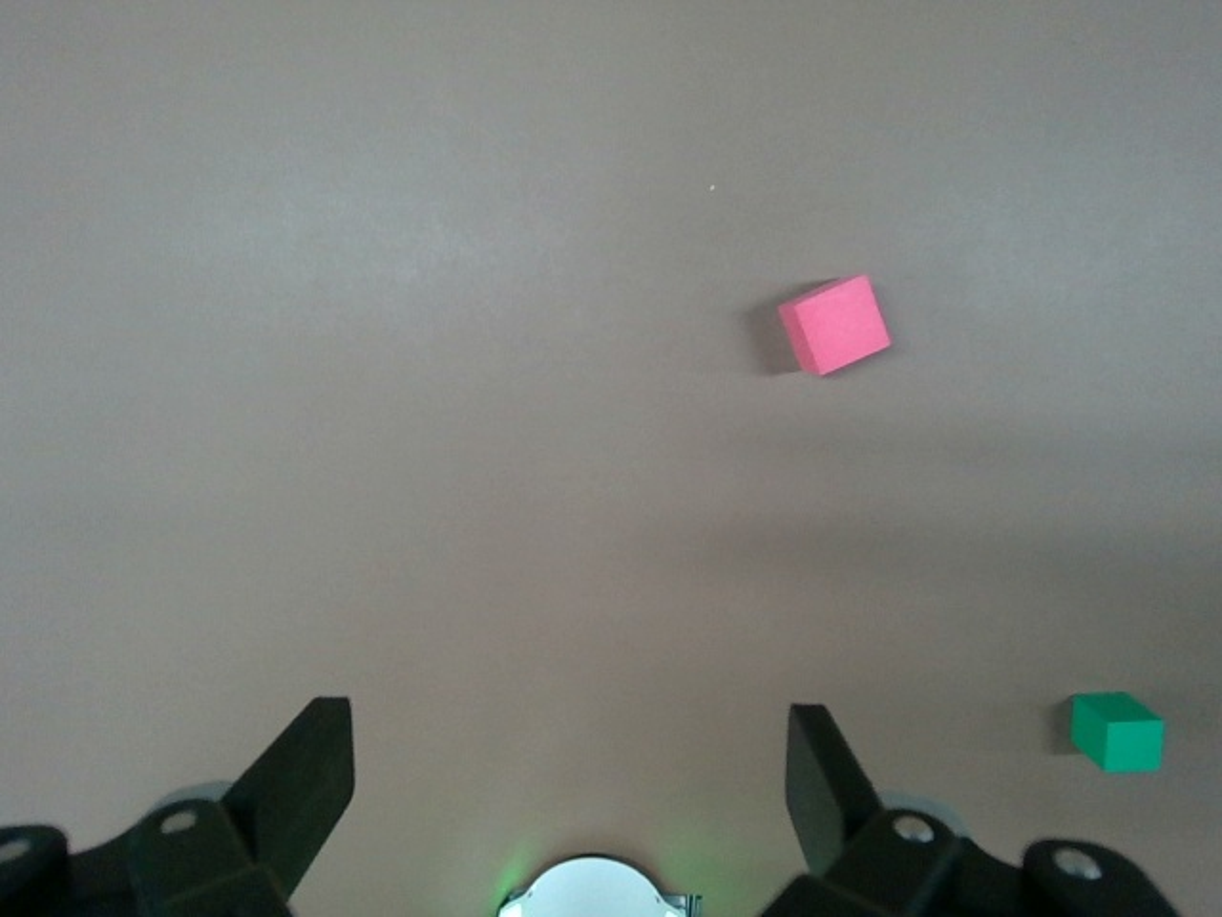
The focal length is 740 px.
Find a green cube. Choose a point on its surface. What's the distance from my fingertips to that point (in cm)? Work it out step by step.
Where the fingertips would meet: pixel (570, 746), depth ≈ 16.4 cm
Green cube: pixel (1117, 734), depth ≈ 64.6 cm
Ahead = object depth - fingertip depth = 64.6 - 16.4 = 48.2 cm
Right of the fingertips ≈ 45.2 cm
Down from the fingertips ≈ 17.4 cm
Distance = √(ahead² + right² + down²) = √(48.2² + 45.2² + 17.4²) = 68.3 cm
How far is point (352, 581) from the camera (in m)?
0.677
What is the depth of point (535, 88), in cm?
59.3
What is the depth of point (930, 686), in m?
0.694
